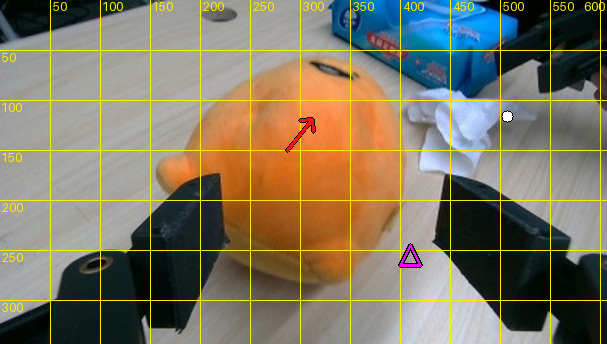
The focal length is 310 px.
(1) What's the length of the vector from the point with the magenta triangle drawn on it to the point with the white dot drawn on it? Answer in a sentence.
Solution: They're about 171 mm apart.
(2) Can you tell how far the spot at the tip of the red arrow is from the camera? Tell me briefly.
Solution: Maybe 142 mm.
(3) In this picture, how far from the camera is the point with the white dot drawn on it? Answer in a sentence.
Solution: It's roughly 285 mm from the lens.
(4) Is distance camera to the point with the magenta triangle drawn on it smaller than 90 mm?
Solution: no
